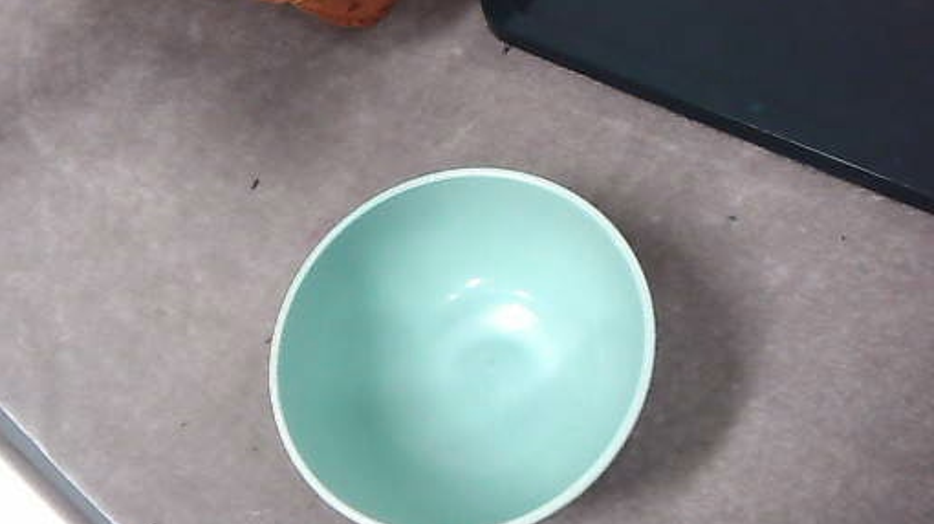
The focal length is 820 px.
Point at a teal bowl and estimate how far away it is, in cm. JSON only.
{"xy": [464, 343], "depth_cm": 30.1}
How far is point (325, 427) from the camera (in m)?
0.272
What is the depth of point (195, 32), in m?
0.416
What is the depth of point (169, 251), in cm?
37.8
